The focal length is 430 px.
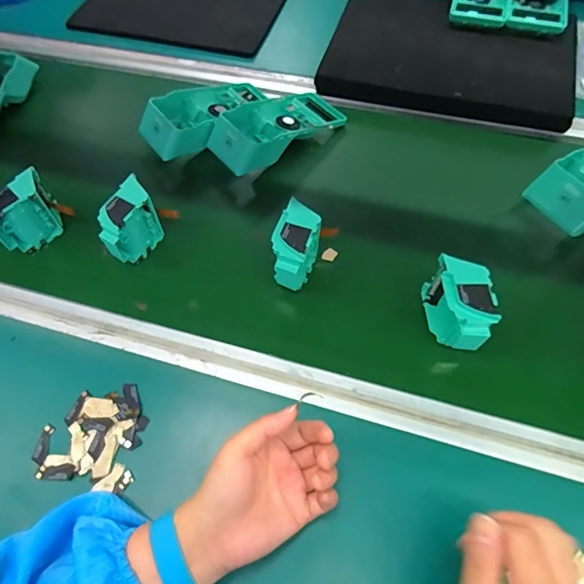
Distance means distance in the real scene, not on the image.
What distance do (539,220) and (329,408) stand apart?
350 mm

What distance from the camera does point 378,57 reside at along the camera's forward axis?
0.63 metres

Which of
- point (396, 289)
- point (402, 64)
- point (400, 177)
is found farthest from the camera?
point (402, 64)

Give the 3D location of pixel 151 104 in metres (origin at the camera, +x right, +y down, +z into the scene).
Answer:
(-0.184, -0.244, 0.548)

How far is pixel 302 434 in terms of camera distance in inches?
14.14

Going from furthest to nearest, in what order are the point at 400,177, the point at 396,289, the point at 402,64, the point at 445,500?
1. the point at 402,64
2. the point at 400,177
3. the point at 396,289
4. the point at 445,500

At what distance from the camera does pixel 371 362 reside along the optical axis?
18.14 inches

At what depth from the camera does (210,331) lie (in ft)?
1.53

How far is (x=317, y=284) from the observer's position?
1.615 ft

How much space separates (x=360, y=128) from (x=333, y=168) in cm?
8.4

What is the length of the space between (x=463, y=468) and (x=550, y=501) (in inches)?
2.90

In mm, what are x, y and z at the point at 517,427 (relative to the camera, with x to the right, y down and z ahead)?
(210, 127, 417)

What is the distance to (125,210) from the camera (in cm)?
44.7

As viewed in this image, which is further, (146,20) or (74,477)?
(146,20)

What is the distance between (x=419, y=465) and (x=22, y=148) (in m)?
0.66

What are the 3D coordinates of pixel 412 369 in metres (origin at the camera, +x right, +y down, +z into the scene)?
(0.123, 0.080, 0.454)

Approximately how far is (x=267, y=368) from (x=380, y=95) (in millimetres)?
434

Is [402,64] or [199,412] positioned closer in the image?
[199,412]

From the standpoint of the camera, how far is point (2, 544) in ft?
1.13

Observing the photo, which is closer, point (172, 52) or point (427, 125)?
point (427, 125)

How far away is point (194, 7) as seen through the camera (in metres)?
0.77

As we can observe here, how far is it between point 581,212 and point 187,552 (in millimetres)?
520

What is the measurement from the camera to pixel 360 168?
0.58m
